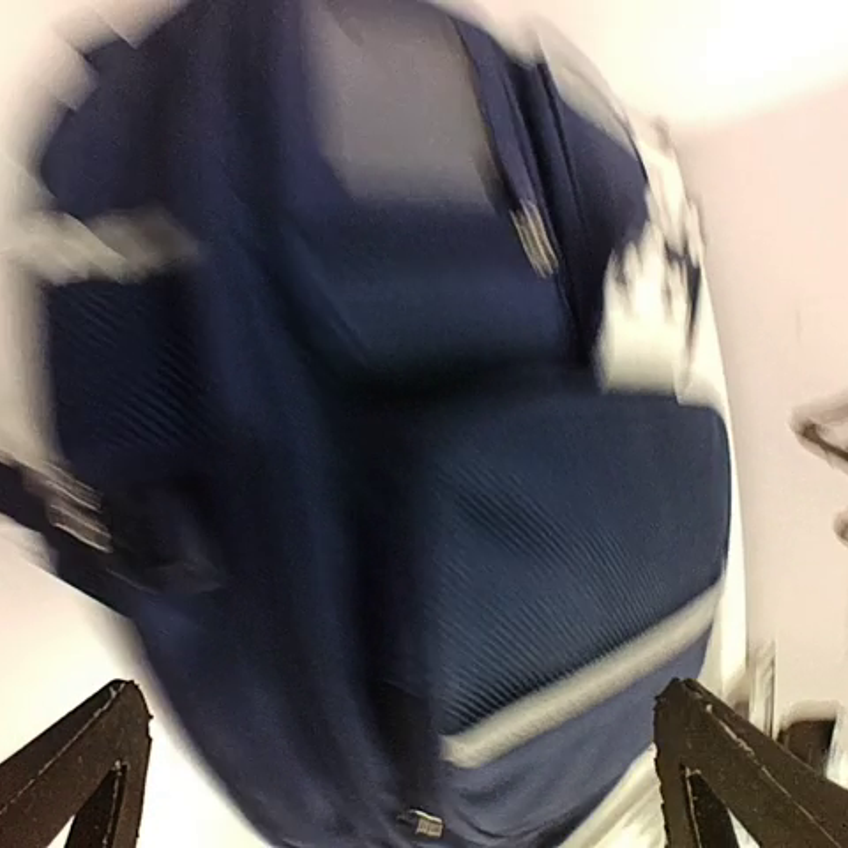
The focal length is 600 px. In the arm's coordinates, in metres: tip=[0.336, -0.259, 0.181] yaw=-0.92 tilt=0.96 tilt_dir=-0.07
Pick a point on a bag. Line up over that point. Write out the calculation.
Bag: at (414, 560)
Spot straight below the gripper: (116, 605)
Gap right in the picture ~ 0.039 m
Gap up in the picture ~ 0.027 m
Picture right, in the arm's axes = (cos(yaw), sin(yaw)) = (cos(-0.92), sin(-0.92)) = (0.606, -0.796)
Picture up, in the arm's axes = (-sin(yaw), cos(yaw)) = (0.796, 0.606)
Move = gap right * picture right + gap up * picture up = 0.039 * (0.606, -0.796) + 0.027 * (0.796, 0.606) = (0.045, -0.015) m
Goal = tip + move = (0.336, -0.259) + (0.045, -0.015) = (0.381, -0.274) m
Distance to move = sqrt(0.045**2 + (-0.015)**2) = 0.047 m
Already lined up (within 0.02 m)? 0.047 >= 0.02, so no
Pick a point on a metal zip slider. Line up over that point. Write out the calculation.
Metal zip slider: at (532, 230)
Spot straight below the gripper: (116, 605)
Gap right in the picture ~ 0.094 m
Gap up in the picture ~ 0.141 m
Picture right, in the arm's axes = (cos(yaw), sin(yaw)) = (cos(-0.92), sin(-0.92)) = (0.606, -0.796)
Picture up, in the arm's axes = (-sin(yaw), cos(yaw)) = (0.796, 0.606)
Move = gap right * picture right + gap up * picture up = 0.094 * (0.606, -0.796) + 0.141 * (0.796, 0.606) = (0.169, 0.011) m
Goal = tip + move = (0.336, -0.259) + (0.169, 0.011) = (0.505, -0.248) m
Distance to move = sqrt(0.169**2 + 0.011**2) = 0.169 m
Already lined up (within 0.02 m)? 0.169 >= 0.02, so no
